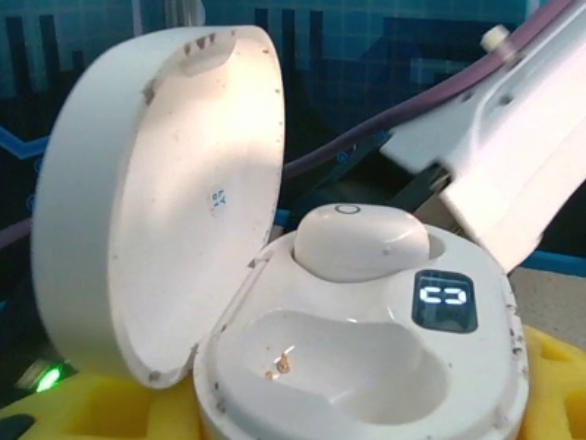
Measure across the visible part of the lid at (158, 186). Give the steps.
Actual span ≈ 3.9 cm
Opposite edges: (112, 373), (198, 27)
Span in pixels = sqrt((198 - 112)^2 + (373 - 27)^2) = 357 px
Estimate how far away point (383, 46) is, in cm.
78.0
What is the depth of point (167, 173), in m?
0.08
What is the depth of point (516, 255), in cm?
20.4
